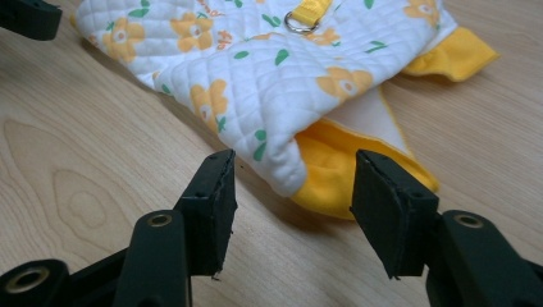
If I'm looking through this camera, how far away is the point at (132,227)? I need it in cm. 12.7 centimeters.
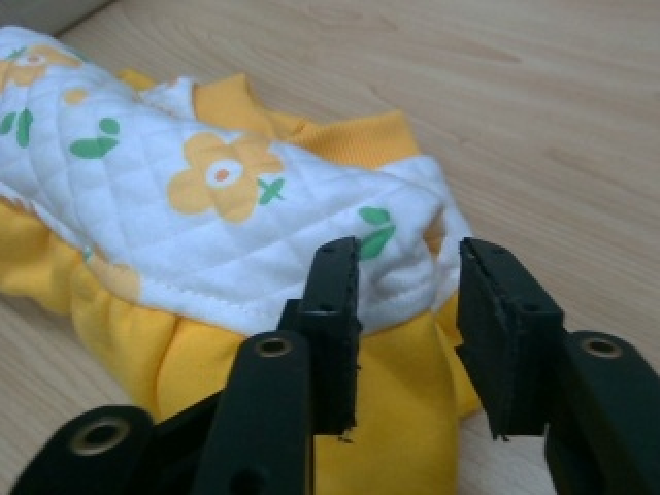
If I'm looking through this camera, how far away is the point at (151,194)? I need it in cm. 10.4 centimeters.
